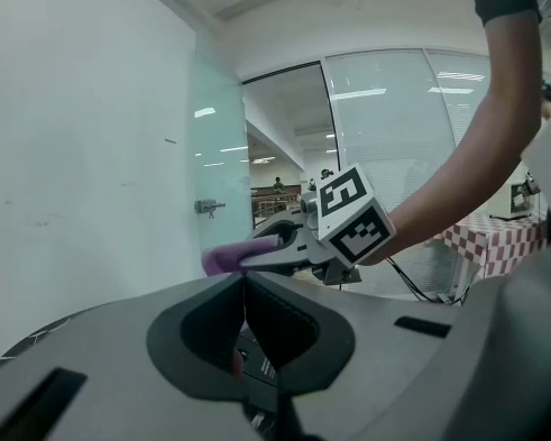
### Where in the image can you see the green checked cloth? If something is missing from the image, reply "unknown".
unknown

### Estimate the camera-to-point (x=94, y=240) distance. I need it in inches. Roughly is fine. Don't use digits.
Eighteen inches.

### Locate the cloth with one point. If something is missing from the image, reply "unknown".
(x=231, y=259)

